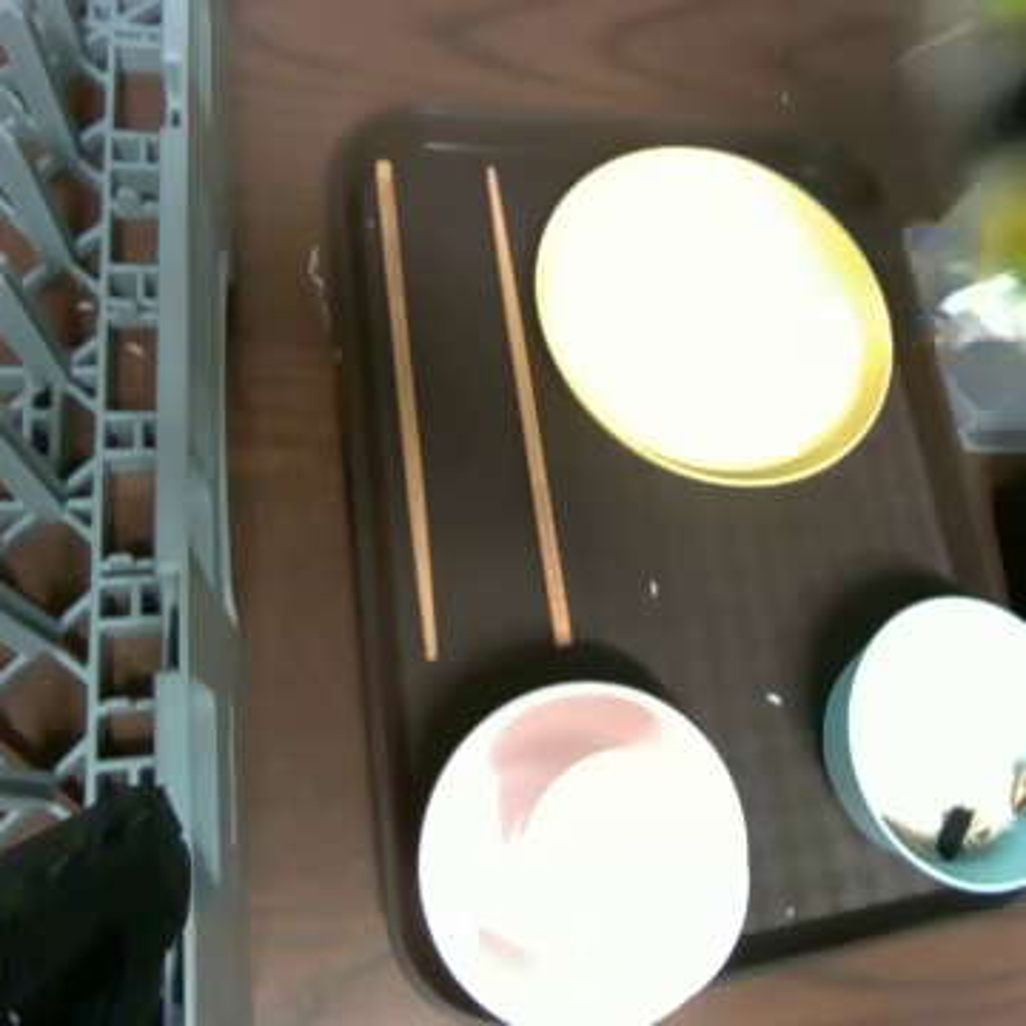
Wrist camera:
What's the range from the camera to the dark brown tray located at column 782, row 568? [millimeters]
roughly 434 mm
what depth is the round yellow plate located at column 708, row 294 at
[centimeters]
roughly 47.0 cm
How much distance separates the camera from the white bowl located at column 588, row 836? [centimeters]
roughly 36.8 cm
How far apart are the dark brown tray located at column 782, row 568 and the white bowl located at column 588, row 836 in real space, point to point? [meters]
roughly 0.150 m
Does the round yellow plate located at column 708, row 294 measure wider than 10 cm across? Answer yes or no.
yes
